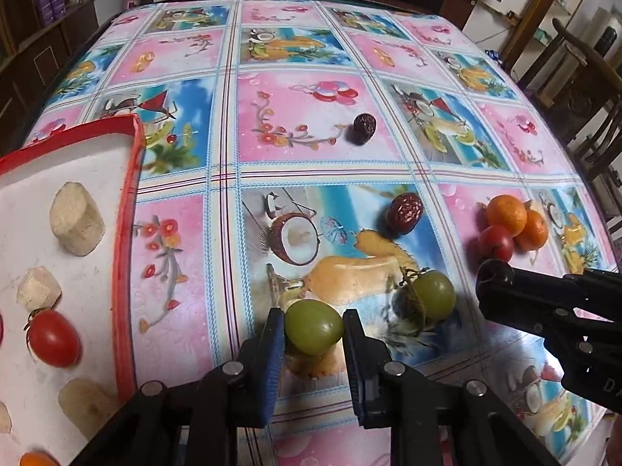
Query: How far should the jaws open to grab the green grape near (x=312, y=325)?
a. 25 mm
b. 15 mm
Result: a
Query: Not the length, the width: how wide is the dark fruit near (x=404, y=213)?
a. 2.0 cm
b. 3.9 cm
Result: a
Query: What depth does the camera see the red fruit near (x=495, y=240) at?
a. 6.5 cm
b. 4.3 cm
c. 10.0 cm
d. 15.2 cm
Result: d
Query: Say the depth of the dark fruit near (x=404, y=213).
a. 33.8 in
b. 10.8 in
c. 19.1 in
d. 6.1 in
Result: d
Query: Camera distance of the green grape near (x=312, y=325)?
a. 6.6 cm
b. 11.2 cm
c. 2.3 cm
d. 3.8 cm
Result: b
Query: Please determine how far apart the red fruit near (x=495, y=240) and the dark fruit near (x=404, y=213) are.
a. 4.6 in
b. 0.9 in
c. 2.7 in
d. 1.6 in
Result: c
